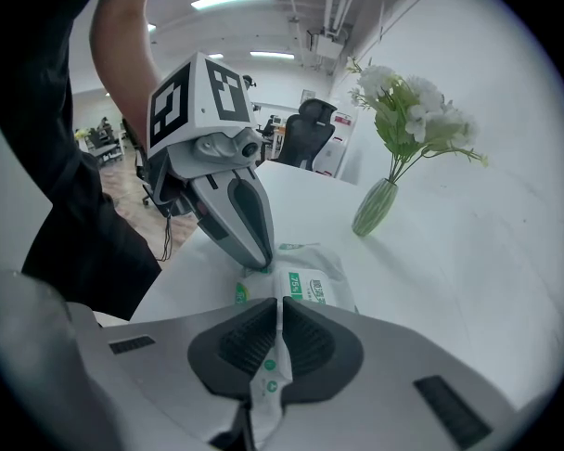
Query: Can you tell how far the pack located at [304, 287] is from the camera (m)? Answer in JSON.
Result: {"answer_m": 0.135}
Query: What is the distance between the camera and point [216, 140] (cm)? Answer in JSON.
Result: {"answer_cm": 10.2}
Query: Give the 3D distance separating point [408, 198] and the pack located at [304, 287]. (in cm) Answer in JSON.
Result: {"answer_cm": 65.1}
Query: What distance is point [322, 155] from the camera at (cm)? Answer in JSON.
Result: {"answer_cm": 155.5}
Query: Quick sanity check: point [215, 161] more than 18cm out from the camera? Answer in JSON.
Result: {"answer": false}
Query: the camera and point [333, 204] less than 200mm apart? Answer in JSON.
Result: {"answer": false}
